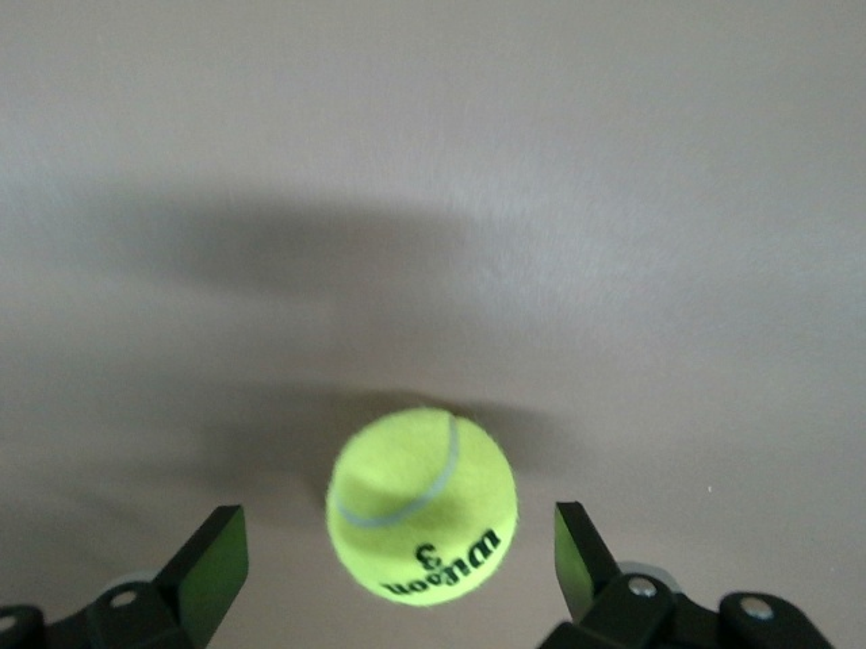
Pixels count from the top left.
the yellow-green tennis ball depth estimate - 0.17 metres.
